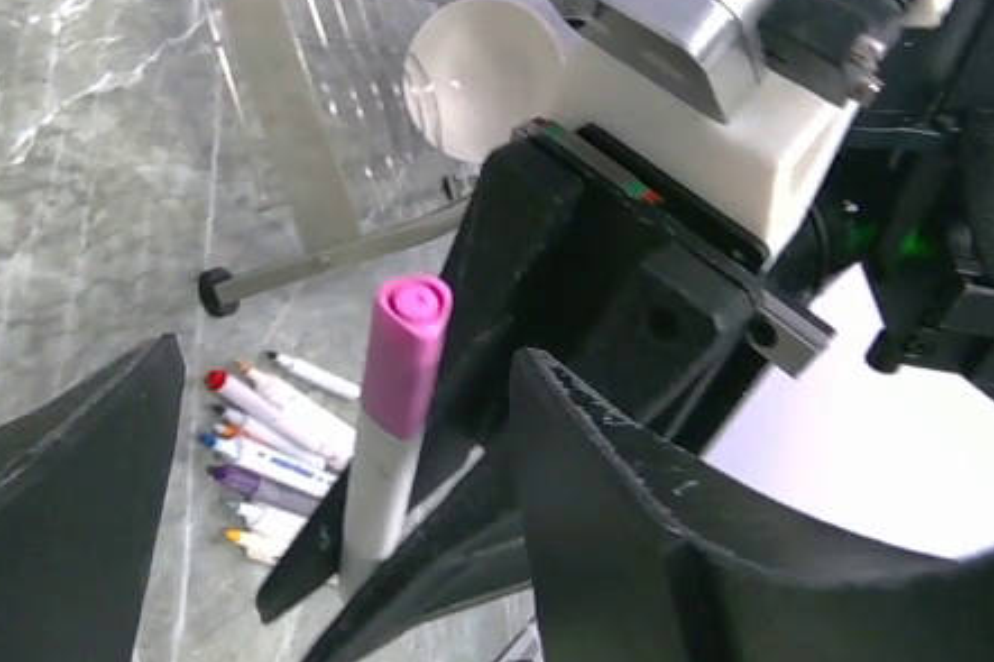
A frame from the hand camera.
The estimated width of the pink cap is 1.1 centimetres.
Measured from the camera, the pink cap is 13.3 centimetres away.
